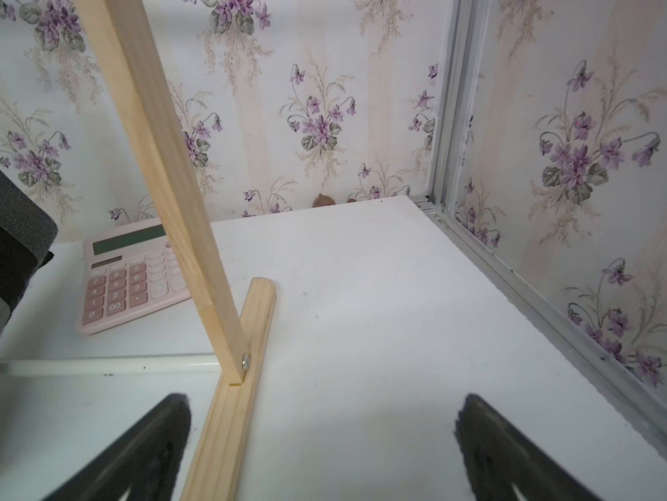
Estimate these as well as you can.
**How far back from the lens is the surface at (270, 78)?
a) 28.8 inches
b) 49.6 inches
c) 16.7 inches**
c)

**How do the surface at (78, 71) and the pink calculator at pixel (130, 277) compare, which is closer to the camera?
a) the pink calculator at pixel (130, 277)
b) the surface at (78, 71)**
a)

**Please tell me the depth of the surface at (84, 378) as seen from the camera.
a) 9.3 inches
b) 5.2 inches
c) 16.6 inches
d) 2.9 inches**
a)

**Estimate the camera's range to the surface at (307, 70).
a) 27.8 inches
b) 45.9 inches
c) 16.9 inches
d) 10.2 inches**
c)

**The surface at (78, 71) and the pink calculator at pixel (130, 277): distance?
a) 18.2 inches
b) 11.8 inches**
b)

